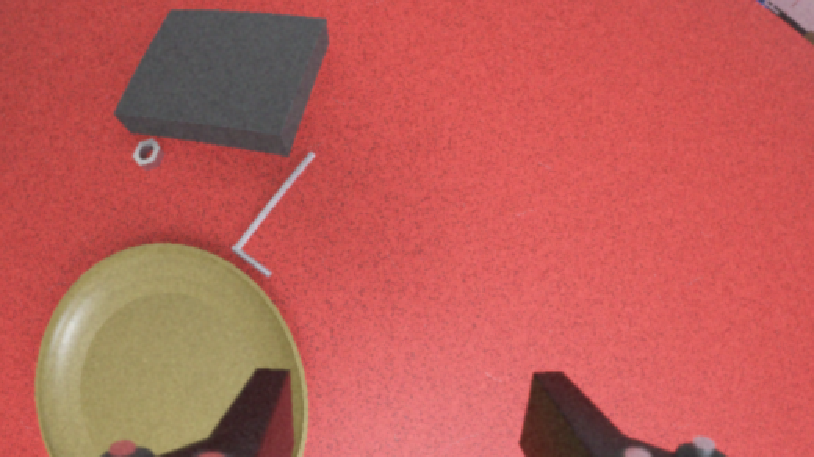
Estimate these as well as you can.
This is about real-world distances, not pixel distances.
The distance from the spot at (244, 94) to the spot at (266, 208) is 0.077m.
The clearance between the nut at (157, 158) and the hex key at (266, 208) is 0.088m.
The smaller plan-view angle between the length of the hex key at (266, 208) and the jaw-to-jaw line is 56 deg.
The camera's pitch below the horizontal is 71 deg.
